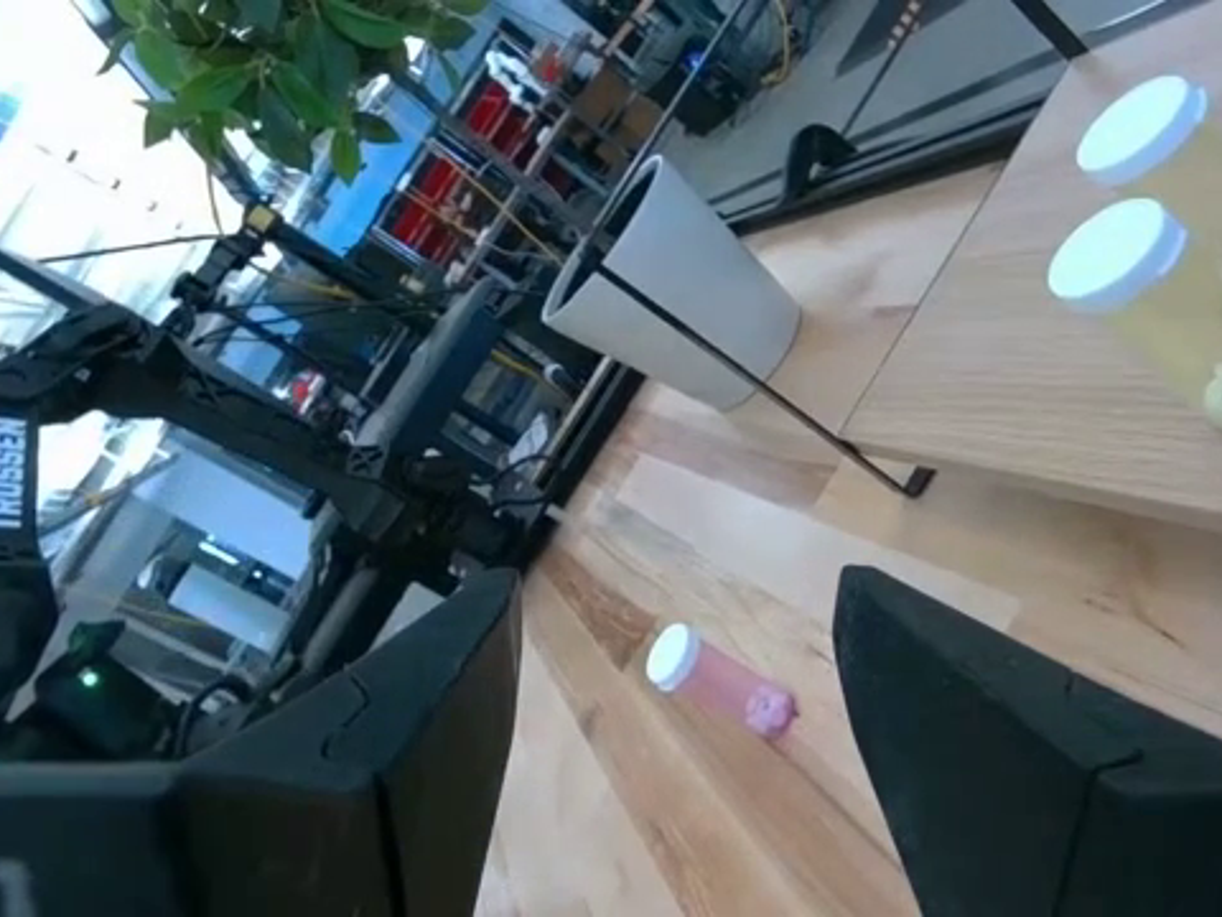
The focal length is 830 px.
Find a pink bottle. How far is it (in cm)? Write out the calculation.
Pixel: (691, 671)
Edge pixels: (656, 645), (783, 730)
Size in the image = √((783 - 656)² + (730 - 645)²) = 153 px
Physical size ≈ 6.7 cm
Distance = focal length · physical size / size in the image = 830 · 6.7 / 153 = 36.3 cm
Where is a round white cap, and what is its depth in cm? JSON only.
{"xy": [1116, 255], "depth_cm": 18.1}
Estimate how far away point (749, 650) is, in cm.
40.6
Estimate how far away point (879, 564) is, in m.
0.360
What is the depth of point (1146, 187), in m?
0.196
